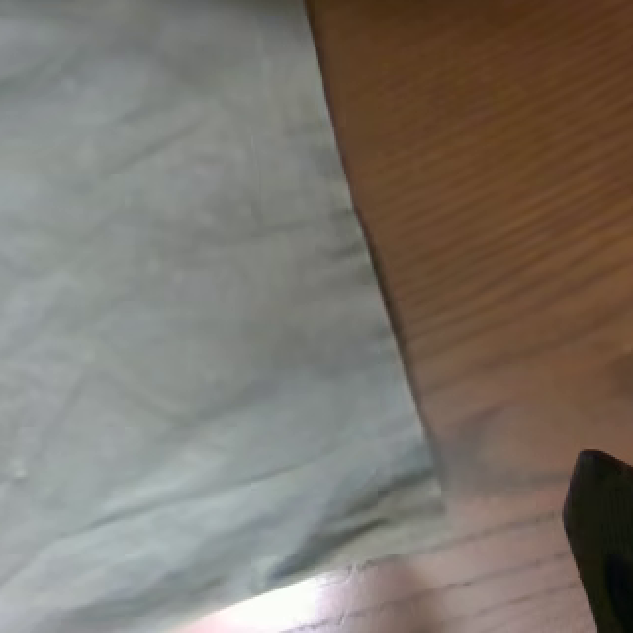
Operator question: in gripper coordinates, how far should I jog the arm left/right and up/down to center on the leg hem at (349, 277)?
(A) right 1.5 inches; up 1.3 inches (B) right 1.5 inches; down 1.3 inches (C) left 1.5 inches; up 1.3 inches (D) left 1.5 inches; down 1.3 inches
B

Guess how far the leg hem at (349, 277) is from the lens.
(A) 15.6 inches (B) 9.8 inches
B

